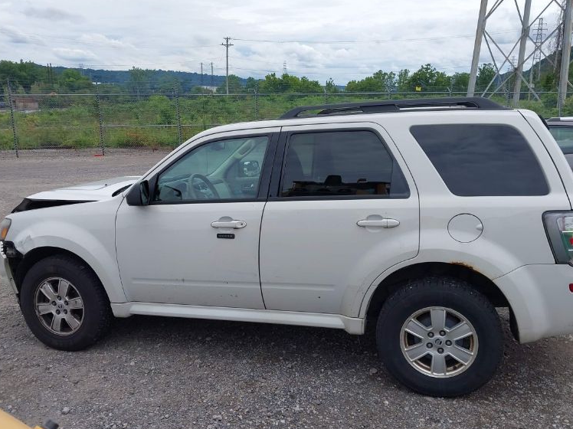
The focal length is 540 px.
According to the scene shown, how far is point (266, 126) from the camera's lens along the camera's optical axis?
394 cm

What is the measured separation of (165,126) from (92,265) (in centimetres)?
1657

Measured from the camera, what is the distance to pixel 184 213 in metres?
3.94

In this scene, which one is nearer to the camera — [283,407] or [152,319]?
[283,407]

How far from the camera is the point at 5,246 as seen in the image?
4.42 meters

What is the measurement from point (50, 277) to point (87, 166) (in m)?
13.1

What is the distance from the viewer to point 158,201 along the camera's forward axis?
4050 mm

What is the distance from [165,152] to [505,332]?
17.4 metres

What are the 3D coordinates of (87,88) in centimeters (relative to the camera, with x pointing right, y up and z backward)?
(-894, 567, -2451)

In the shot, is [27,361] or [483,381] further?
[27,361]

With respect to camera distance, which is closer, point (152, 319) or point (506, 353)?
point (506, 353)

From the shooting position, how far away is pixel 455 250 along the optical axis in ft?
10.9

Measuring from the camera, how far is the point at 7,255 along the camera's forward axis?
4.41 metres

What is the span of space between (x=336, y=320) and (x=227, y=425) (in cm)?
98

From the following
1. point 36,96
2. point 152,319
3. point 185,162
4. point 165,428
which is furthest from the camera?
point 36,96

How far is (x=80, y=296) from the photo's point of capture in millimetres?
4225

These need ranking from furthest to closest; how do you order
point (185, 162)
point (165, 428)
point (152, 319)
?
point (152, 319) > point (185, 162) > point (165, 428)

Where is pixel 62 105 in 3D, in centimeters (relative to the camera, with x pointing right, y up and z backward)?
(-864, 421, -2104)

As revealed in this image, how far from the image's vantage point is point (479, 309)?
131 inches

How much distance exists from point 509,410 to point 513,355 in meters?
0.84

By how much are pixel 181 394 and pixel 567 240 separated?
2.66 metres

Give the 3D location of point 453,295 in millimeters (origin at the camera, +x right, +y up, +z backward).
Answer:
(1048, -506, -3353)

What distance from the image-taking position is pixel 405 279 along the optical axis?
3.61 meters
